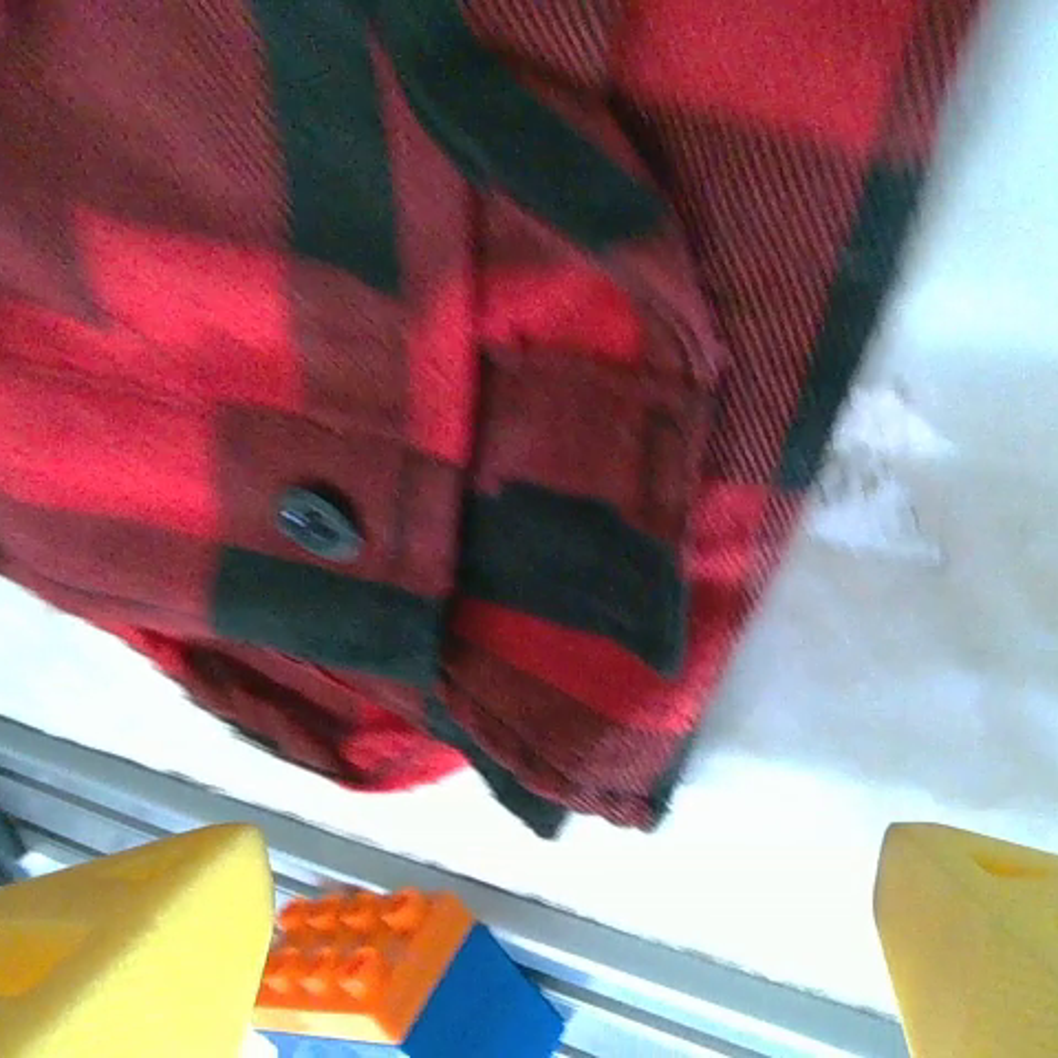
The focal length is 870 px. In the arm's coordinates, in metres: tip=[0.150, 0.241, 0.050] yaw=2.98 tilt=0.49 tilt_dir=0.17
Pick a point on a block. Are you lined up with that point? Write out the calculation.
Block: at (382, 975)
Where the gripper would land: (675, 687)
Offset right in the image ≈ -0.054 m
Offset up in the image ≈ -0.096 m
Image right, in the arm's axes = (cos(yaw), sin(yaw)) = (cos(2.98), sin(2.98)) = (-0.987, 0.161)
Image up, in the arm's axes = (-sin(yaw), cos(yaw)) = (-0.161, -0.987)
Move = offset right · image right + offset up · image up = -0.054 · (-0.987, 0.161) + (-0.096) · (-0.161, -0.987) = (0.069, 0.086) m
New position = tip + move = (0.150, 0.241) + (0.069, 0.086) = (0.219, 0.327) m
Distance to move = √(0.069² + 0.086²) = 0.110 m
Lined up (within 0.02 m)? 0.110 ≥ 0.02, so no
